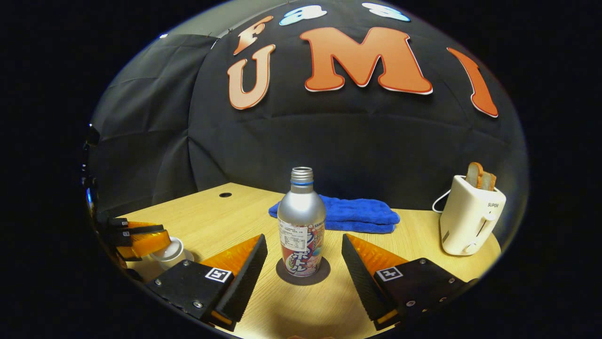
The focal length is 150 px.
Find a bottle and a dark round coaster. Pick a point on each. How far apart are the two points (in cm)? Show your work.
Bottle: pixel (302, 208), depth ≈ 14.4 cm
Dark round coaster: pixel (297, 280), depth ≈ 16.4 cm
Difference across the image ≈ 13.6 cm
Depth difference = 16.4 - 14.4 = 2.0 cm
Distance = √(difference across the image² + depth difference²) = √(13.6² + 2.0²) = 13.7 cm
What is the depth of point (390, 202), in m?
0.374
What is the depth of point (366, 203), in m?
0.360
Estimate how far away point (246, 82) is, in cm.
44.3
